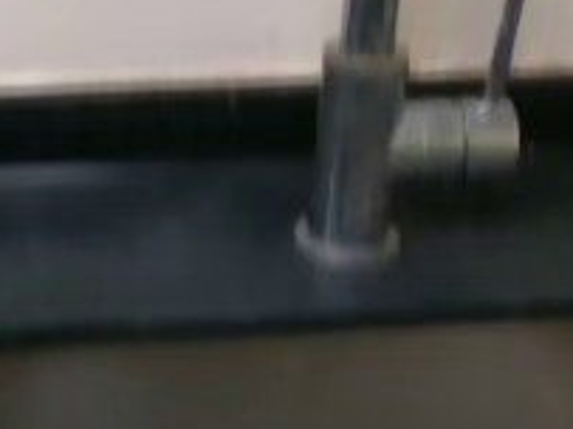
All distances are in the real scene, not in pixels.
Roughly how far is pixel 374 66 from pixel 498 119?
75 mm

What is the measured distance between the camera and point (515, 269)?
18.50 inches

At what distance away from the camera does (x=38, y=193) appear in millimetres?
508

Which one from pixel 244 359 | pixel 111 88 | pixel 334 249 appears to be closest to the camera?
pixel 244 359

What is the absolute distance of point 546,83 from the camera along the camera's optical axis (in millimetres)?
575

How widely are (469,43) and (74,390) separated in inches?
12.64

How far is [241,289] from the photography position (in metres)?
0.431

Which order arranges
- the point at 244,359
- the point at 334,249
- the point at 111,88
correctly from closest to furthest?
the point at 244,359 → the point at 334,249 → the point at 111,88

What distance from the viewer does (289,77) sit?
1.776 ft

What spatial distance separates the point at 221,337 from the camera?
409 mm

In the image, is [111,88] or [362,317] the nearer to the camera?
[362,317]

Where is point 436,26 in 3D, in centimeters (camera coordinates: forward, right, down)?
(56.2, 8.6, -11.1)

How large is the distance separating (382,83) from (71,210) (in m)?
0.176

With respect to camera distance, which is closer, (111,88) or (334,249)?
(334,249)

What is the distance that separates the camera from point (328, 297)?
1.415 ft

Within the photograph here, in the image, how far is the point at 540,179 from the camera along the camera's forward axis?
22.14 inches

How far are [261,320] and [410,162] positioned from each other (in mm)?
115

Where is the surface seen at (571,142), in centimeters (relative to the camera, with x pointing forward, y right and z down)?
(59.7, 17.1, -4.4)

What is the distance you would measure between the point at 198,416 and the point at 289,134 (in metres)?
0.200

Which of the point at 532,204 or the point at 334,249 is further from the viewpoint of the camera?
the point at 532,204

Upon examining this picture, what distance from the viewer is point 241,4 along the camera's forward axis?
52.2 centimetres

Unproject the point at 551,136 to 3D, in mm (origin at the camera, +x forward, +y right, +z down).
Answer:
(592, 158, -47)

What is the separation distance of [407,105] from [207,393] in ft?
0.574
